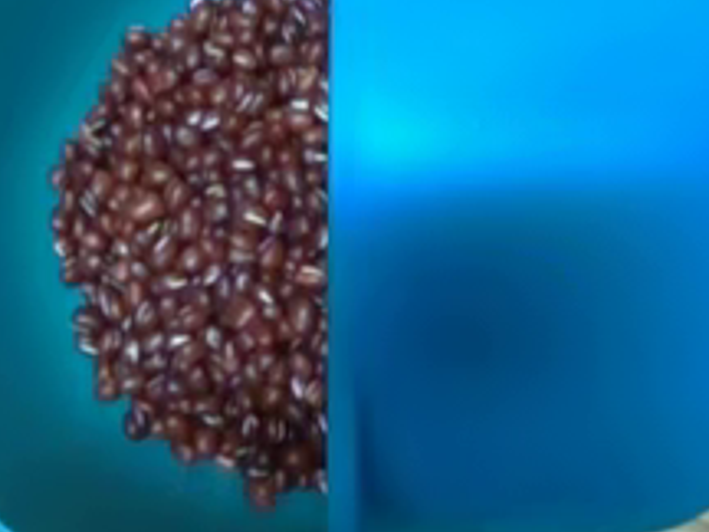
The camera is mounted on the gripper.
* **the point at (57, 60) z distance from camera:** 10.1 inches
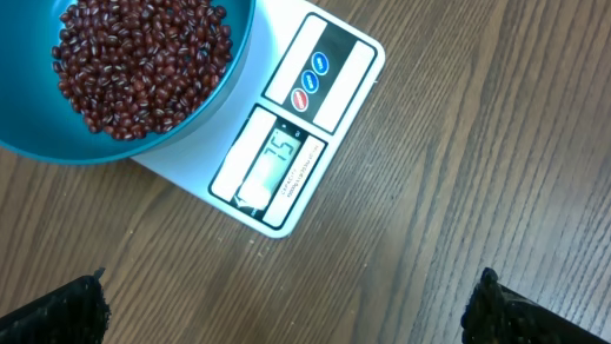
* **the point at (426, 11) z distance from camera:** 11.0 inches
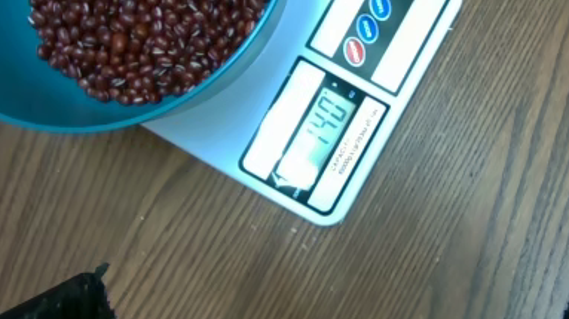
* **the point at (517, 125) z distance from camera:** 9.8 inches
